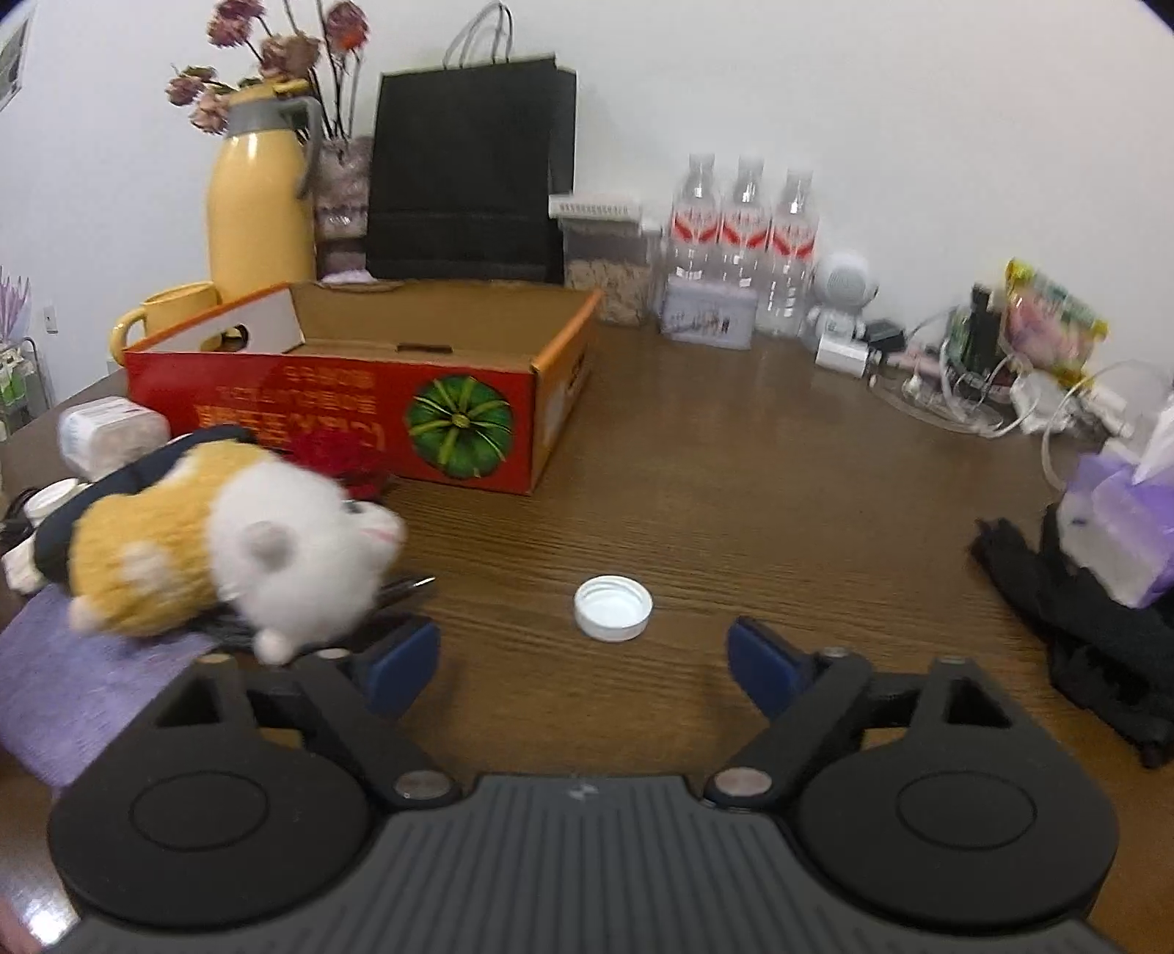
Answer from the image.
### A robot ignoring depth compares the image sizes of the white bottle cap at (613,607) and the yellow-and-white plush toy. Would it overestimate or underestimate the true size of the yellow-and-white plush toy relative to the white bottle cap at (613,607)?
Overestimate.

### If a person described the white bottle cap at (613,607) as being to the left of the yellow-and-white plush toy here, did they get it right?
No.

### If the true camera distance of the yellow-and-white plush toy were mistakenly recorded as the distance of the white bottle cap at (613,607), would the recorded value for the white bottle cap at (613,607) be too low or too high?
Too low.

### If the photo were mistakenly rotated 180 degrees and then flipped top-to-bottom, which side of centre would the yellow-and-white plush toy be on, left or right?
Right.

